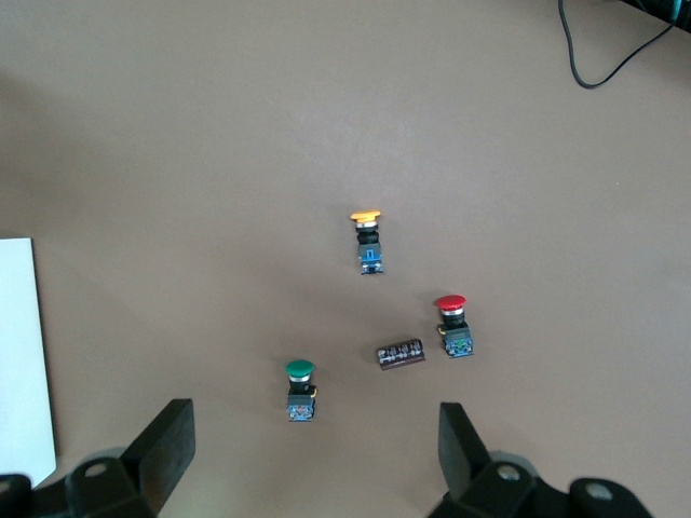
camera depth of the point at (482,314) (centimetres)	57.1
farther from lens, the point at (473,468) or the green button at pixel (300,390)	green button at pixel (300,390)
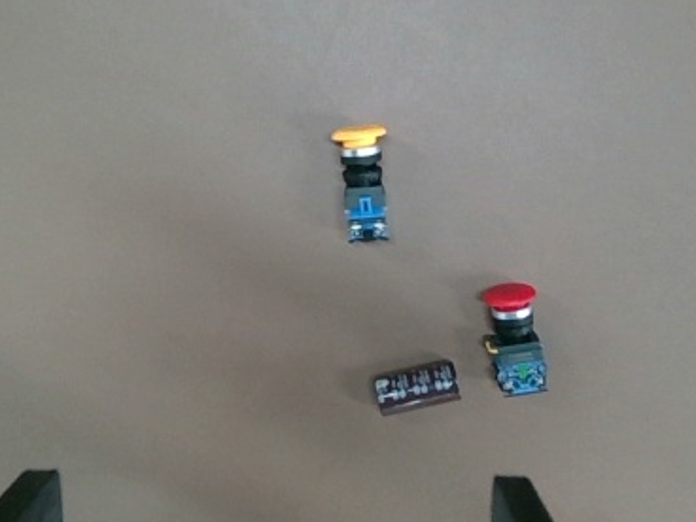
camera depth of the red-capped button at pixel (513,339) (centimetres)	54.2
